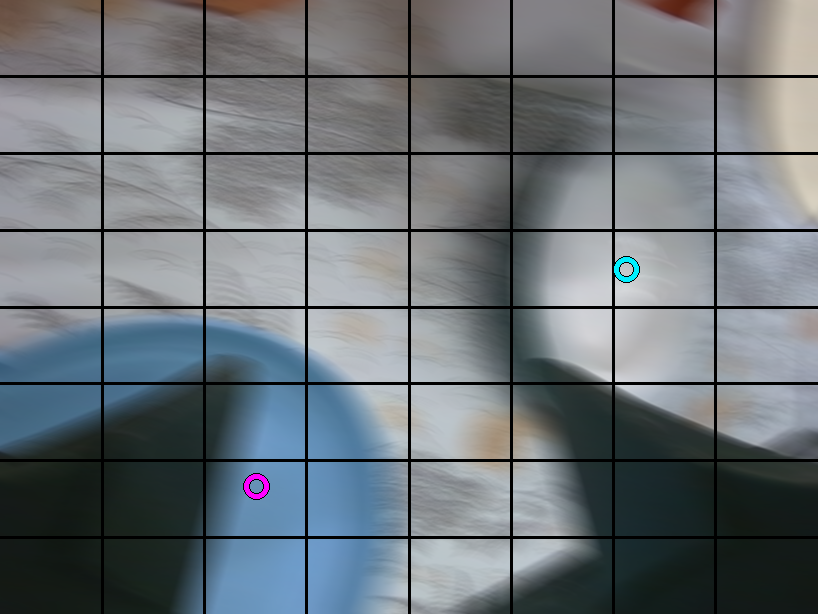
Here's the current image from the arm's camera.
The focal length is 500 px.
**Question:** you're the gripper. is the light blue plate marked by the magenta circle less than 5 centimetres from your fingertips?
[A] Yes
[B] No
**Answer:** [B]

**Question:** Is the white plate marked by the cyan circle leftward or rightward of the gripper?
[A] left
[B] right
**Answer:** [B]

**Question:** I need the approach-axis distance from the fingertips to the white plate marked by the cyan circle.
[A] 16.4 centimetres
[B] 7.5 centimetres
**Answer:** [A]

